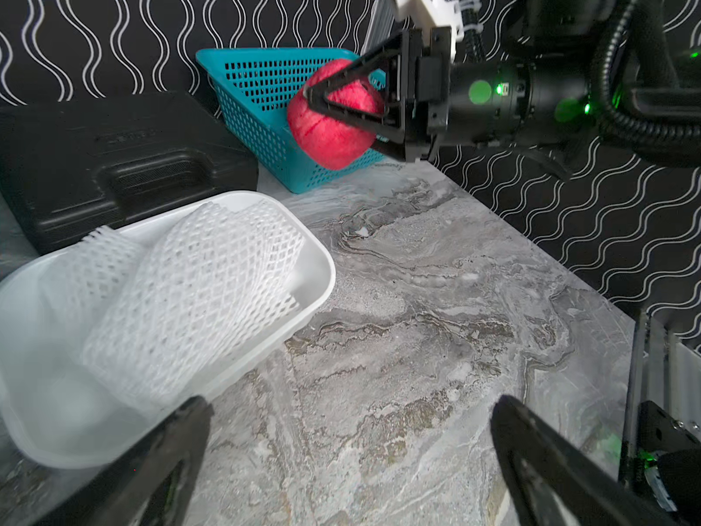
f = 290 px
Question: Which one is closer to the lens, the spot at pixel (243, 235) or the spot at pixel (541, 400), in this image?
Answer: the spot at pixel (243, 235)

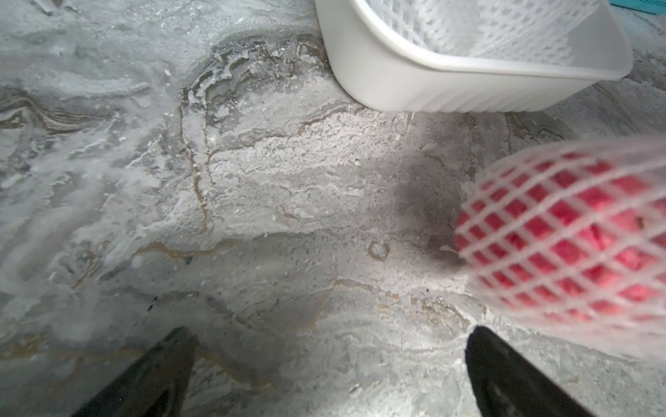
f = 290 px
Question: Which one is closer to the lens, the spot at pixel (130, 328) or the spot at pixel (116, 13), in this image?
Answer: the spot at pixel (130, 328)

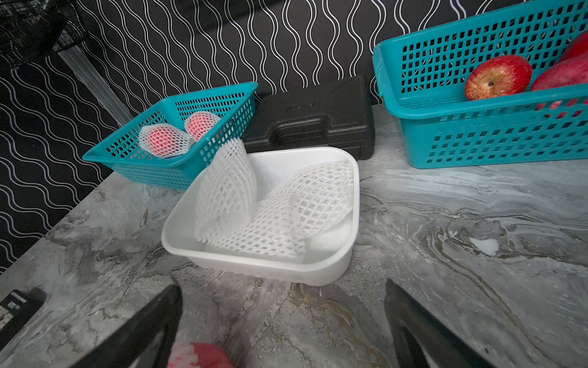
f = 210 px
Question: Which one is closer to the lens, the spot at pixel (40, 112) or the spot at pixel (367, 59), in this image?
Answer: the spot at pixel (367, 59)

